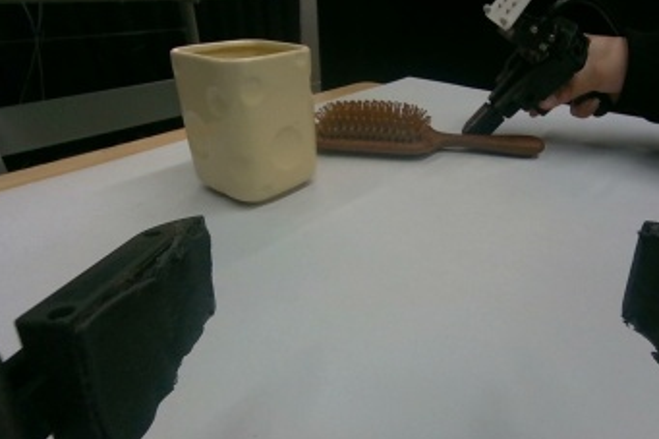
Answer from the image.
Were the two exactly the same model, which would appear tinier in this gripper's view, the cup or the hairbrush?
1) the hairbrush
2) the cup
-> 1
If the image were rotated 90 degrees clockwise, would the cup be above or below the hairbrush?
1) above
2) below
-> 1
From the viewpoint of someone standing in front of the camera but facing toward the lens, on which side, left or right, does the cup sit relative to the hairbrush?
1) left
2) right
-> 2
Would it be incorrect to say the hairbrush sits farther from the lens than the cup?
1) yes
2) no
-> 2
